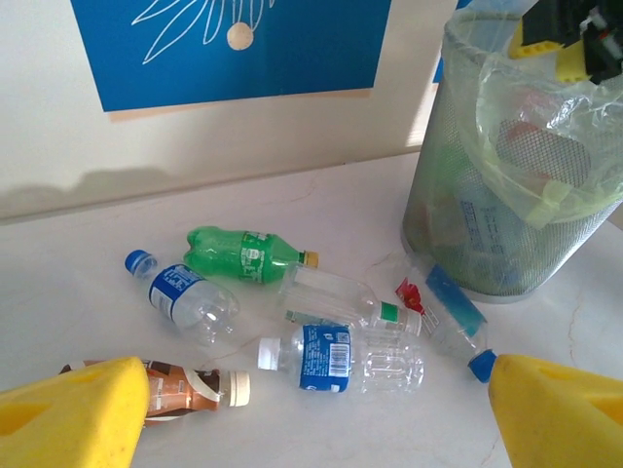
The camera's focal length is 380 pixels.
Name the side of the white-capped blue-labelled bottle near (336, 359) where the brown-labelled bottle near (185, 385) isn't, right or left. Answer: right
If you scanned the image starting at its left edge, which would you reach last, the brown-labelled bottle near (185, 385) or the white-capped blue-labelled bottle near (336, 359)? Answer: the white-capped blue-labelled bottle
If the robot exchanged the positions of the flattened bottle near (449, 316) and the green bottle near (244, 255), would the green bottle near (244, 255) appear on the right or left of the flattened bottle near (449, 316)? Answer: right
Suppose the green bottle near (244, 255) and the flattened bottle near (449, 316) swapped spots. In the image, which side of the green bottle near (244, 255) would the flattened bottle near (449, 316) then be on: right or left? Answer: left
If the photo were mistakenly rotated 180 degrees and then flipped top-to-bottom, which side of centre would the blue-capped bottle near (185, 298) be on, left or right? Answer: right
